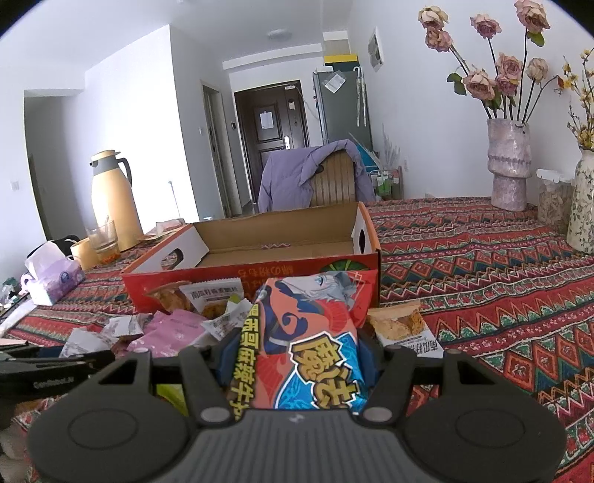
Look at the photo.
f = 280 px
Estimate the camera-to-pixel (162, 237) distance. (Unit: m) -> about 0.70 m
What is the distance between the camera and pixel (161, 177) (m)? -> about 2.66 m
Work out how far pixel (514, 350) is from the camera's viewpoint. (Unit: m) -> about 0.19 m
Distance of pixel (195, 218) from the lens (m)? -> about 2.86 m
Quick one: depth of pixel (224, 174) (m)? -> about 3.88 m
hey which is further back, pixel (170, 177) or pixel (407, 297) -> pixel (170, 177)
